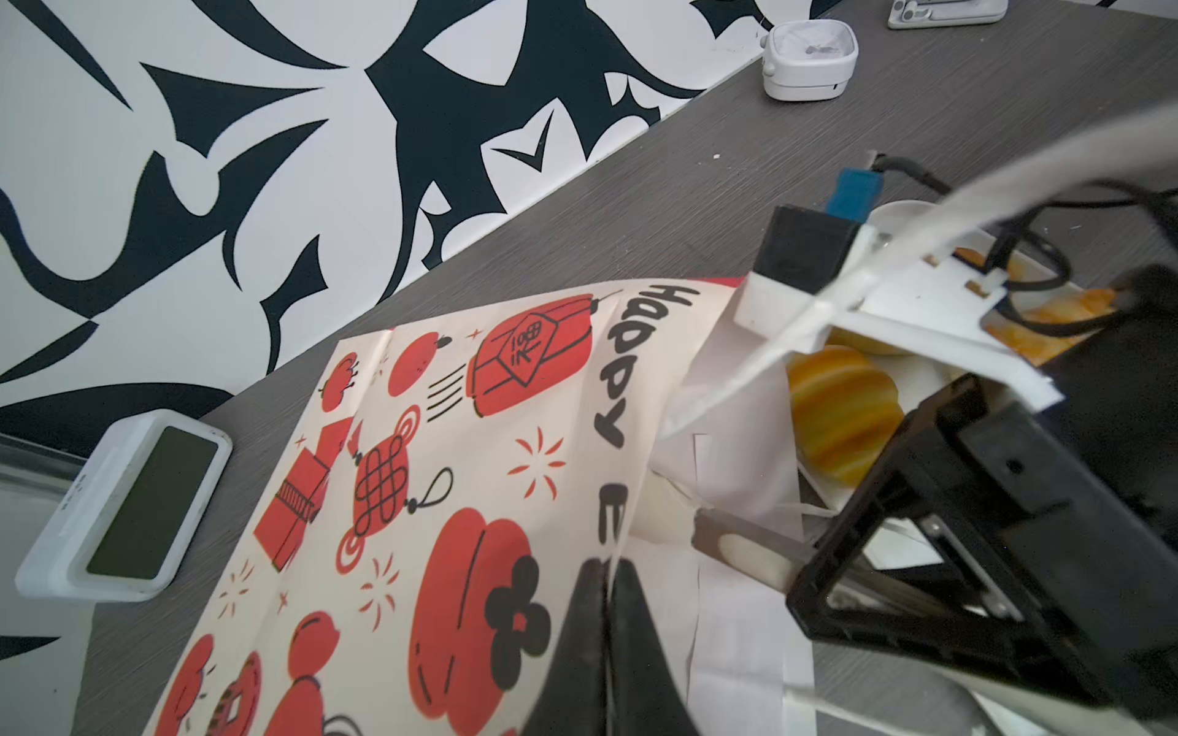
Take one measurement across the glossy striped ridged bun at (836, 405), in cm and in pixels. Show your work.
True span ≈ 6.7 cm
Edge pixels: (804, 456), (866, 360)
Span in pixels = sqrt((866 - 804)^2 + (456 - 360)^2) = 114 px
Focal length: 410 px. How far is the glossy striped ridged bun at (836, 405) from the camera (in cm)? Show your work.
Distance = focal length * true span / span in pixels = 410 * 6.7 / 114 = 24.1 cm
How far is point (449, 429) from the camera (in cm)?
16.1
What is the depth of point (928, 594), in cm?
14.7
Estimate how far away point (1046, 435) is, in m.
0.09
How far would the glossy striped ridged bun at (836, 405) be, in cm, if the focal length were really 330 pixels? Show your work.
Distance = focal length * true span / span in pixels = 330 * 6.7 / 114 = 19.4 cm
